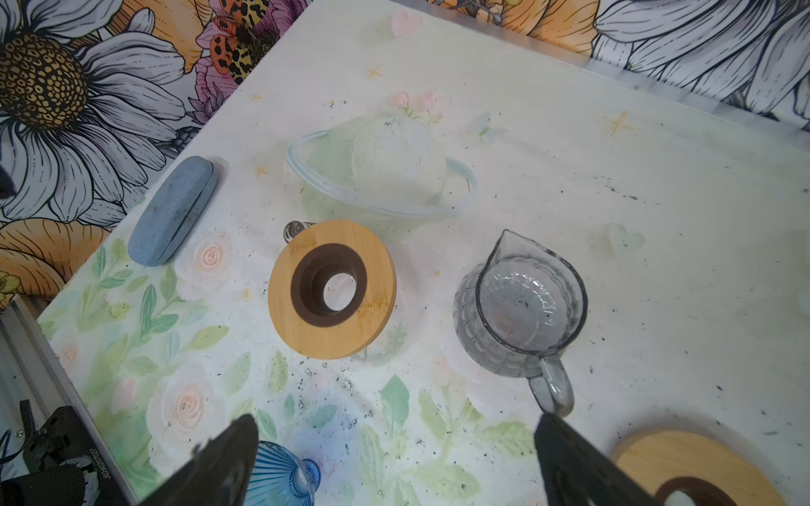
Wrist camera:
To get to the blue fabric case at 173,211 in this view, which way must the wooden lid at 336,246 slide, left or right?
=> left
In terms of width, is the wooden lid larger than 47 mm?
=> Yes
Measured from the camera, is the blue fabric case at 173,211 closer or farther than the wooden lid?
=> farther
